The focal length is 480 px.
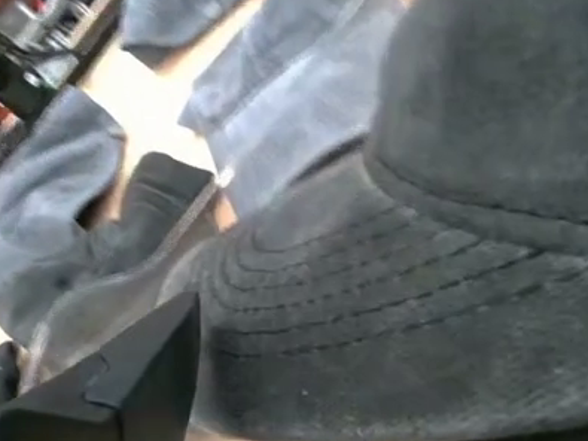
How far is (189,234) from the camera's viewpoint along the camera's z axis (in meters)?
0.287

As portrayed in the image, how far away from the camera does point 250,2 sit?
421 millimetres

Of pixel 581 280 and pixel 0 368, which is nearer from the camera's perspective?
pixel 581 280

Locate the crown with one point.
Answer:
(572, 106)

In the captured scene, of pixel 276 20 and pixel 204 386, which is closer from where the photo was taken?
pixel 204 386

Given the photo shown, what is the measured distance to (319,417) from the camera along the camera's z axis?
8.2 cm

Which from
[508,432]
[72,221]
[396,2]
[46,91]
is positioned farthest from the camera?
[46,91]

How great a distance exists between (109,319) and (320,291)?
11.5 cm

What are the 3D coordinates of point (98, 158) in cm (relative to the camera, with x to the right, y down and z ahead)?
(-17.9, -5.7, 42.5)

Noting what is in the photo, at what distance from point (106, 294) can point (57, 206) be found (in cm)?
24.8

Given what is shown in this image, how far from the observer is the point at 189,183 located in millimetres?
308

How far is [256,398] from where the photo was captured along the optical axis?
92mm

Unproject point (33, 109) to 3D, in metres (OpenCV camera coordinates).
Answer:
(-0.333, -0.142, 0.582)

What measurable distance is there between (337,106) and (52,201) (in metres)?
0.265

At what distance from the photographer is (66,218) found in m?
0.377

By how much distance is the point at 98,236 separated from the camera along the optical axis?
1.126 feet

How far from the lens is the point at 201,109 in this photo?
0.353 meters

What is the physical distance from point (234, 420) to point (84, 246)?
283 mm
